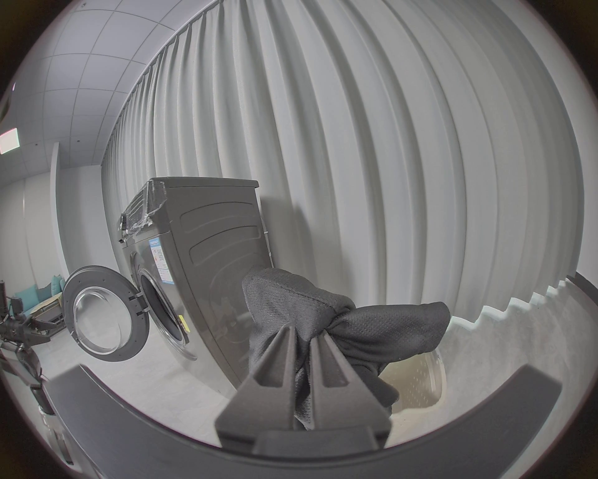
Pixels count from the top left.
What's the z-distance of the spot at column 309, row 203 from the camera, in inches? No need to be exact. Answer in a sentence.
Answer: The camera sees the spot at column 309, row 203 at a depth of 27 inches.
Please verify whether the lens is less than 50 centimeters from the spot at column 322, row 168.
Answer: no
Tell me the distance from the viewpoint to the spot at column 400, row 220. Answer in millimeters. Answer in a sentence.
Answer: Measured from the camera, the spot at column 400, row 220 is 596 millimeters away.
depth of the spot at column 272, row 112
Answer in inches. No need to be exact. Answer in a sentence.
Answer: The distance between the lens and the spot at column 272, row 112 is 27 inches.
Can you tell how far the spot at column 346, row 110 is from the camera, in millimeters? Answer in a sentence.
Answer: The range from the camera to the spot at column 346, row 110 is 527 millimeters.
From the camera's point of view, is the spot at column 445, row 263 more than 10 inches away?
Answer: yes
